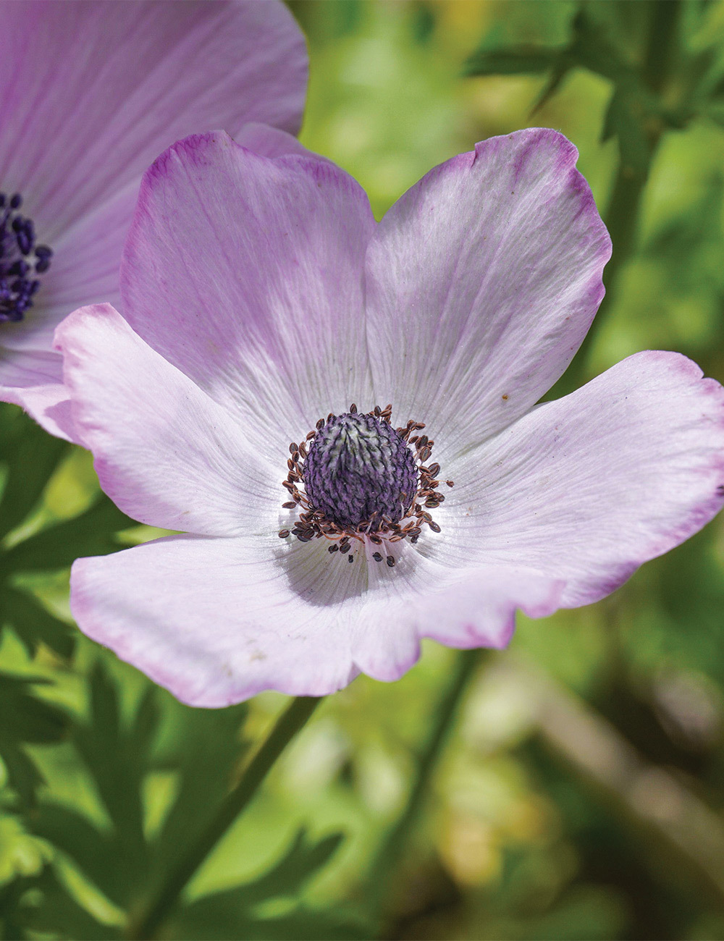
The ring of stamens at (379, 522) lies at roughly 0.168 m from the camera.
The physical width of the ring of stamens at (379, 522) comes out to 0.019 m.
